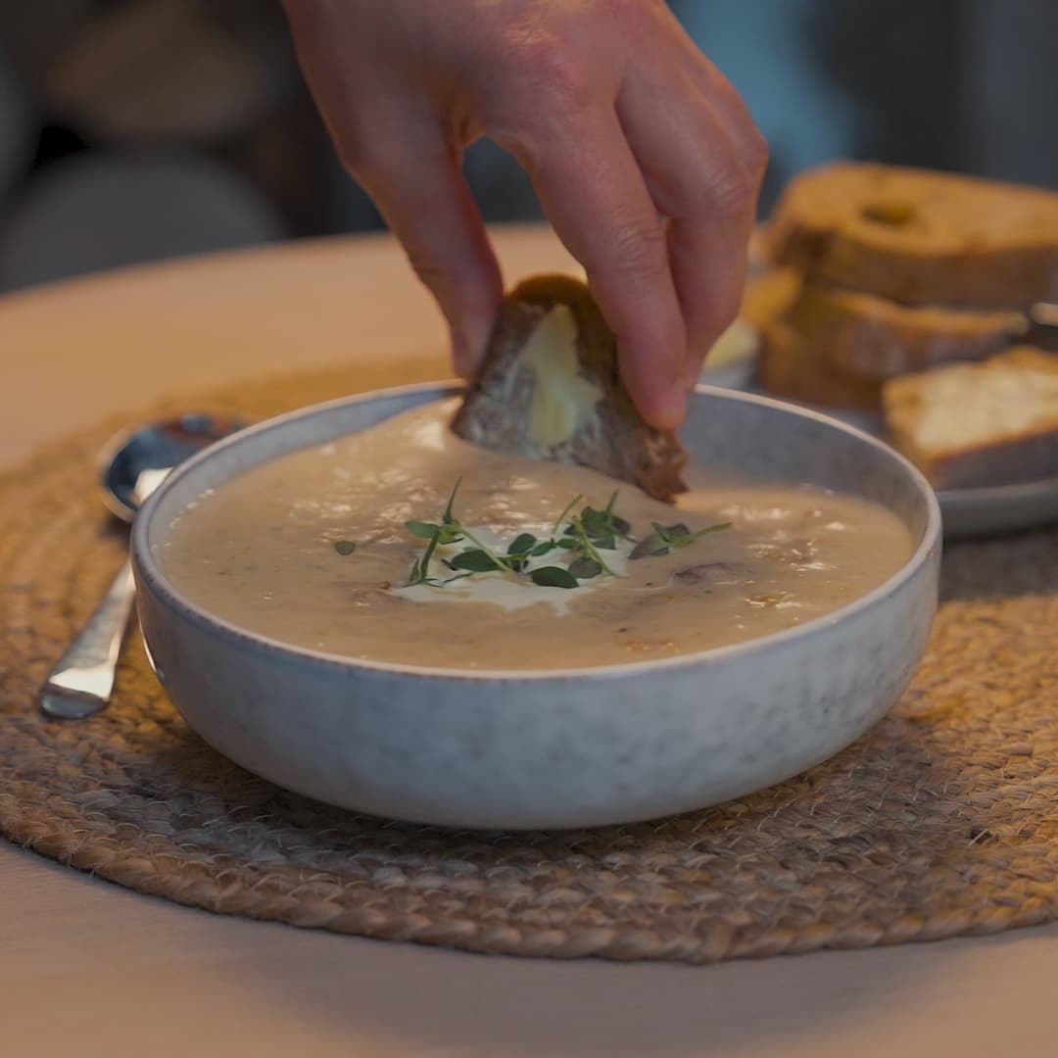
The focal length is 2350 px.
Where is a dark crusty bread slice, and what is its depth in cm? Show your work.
Pixel: (577, 394)
Edge pixels: (497, 328), (672, 498)
Size in the image = sqrt((672 - 497)**2 + (498 - 328)**2) = 244 px
Actual size ~ 6.1 cm
Distance = focal length * actual size / size in the image = 2350 * 6.1 / 244 = 58.8 cm
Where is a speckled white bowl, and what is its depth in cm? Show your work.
Pixel: (564, 709)
Edge pixels: (170, 690), (926, 633)
Size in the image = sqrt((926 - 170)**2 + (690 - 633)**2) = 758 px
Actual size ~ 14.9 cm
Distance = focal length * actual size / size in the image = 2350 * 14.9 / 758 = 46.2 cm
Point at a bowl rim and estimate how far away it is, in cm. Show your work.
Pixel: (582, 672)
Edge pixels: (131, 552), (925, 557)
Size in the image = sqrt((925 - 131)**2 + (557 - 552)**2) = 794 px
Actual size ~ 16.1 cm
Distance = focal length * actual size / size in the image = 2350 * 16.1 / 794 = 47.7 cm
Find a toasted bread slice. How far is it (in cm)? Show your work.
Pixel: (895, 332)
Edge pixels: (785, 319), (1014, 341)
Size in the image = sqrt((1014 - 785)**2 + (341 - 319)**2) = 230 px
Actual size ~ 7.5 cm
Distance = focal length * actual size / size in the image = 2350 * 7.5 / 230 = 76.6 cm
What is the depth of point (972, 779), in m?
0.506
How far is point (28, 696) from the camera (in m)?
0.554
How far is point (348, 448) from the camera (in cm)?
59.1
